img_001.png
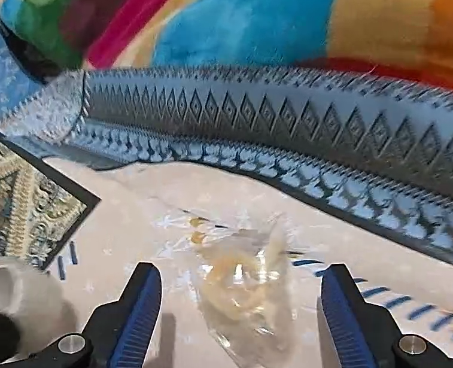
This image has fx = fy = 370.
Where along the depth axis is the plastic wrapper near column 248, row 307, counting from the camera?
I'd say 5.3 inches.

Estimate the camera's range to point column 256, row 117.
Maybe 9.1 inches.

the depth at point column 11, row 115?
Maybe 17.4 inches.

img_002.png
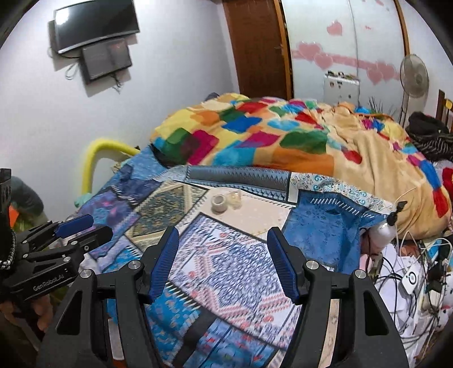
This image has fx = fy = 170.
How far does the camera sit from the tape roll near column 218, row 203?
Maybe 15.5 inches.

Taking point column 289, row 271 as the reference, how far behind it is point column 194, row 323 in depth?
6.0 inches behind.

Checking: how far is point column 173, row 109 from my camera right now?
Maybe 63.0 inches.

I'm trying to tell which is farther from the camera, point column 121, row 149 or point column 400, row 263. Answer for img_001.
Point column 121, row 149 is further.

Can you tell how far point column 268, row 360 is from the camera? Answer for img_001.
The depth is 4.9 inches.

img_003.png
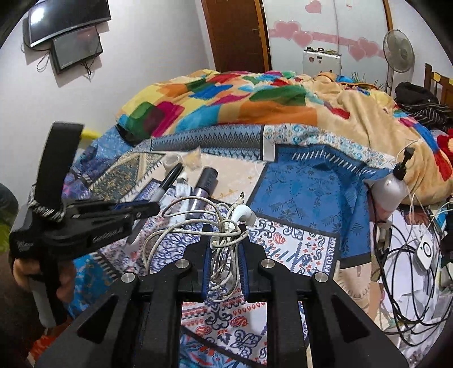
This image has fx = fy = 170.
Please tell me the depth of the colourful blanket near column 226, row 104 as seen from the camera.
15.5 inches or so.

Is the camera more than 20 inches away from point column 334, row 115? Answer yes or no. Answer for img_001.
No

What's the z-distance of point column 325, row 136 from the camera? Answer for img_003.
11.5 inches, roughly.

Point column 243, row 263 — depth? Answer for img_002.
11.8 inches or so.

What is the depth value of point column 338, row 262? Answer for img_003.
Close to 6.1 inches.

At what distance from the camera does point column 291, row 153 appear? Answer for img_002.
I'd estimate 17.8 inches.

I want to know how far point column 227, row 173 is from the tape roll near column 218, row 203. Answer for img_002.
It's about 6.9 inches.

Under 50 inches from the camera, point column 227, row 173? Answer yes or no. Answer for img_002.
Yes

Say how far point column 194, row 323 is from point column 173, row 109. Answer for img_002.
The distance is about 69.6 inches.

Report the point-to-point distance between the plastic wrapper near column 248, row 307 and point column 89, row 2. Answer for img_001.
About 15.4 inches apart.

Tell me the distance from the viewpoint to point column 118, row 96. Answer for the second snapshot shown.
About 41.2 inches from the camera.

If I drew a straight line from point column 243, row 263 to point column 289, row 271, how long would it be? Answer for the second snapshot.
Around 9.7 inches.

